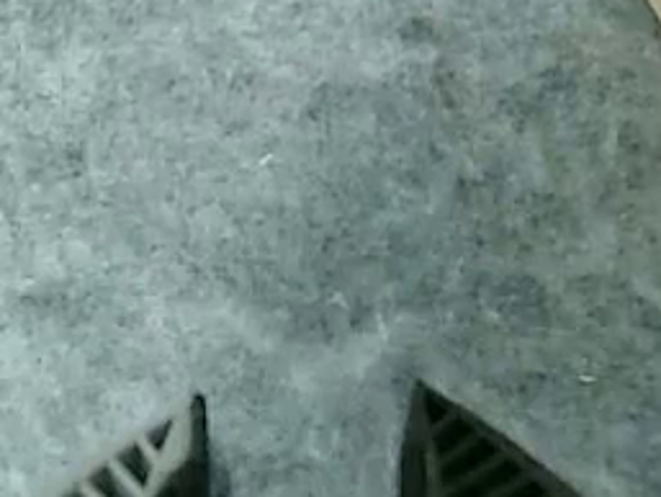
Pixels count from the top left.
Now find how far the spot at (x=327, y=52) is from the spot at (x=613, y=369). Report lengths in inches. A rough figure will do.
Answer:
~2 in
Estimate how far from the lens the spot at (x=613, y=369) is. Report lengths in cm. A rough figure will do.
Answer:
~16 cm
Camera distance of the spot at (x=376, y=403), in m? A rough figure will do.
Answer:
~0.16 m
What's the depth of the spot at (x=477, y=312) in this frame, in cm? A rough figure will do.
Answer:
~16 cm
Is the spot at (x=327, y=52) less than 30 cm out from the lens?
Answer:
yes
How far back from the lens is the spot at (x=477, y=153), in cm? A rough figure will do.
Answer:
~16 cm
